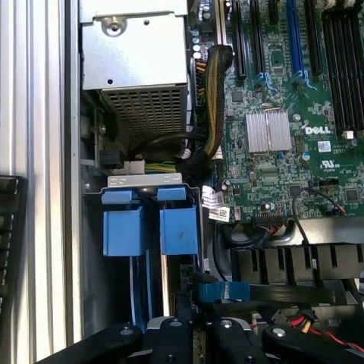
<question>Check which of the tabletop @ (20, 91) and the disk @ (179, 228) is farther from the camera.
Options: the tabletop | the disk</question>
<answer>the tabletop</answer>
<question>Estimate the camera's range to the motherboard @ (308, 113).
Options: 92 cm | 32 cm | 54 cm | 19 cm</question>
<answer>32 cm</answer>
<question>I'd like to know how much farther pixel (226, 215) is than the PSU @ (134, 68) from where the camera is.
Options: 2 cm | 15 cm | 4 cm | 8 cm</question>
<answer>8 cm</answer>
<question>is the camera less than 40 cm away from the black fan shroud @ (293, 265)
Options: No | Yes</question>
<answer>Yes</answer>
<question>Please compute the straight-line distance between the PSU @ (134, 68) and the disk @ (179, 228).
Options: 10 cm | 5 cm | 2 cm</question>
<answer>10 cm</answer>
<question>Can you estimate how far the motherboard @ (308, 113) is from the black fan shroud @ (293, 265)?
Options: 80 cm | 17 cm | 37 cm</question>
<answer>17 cm</answer>
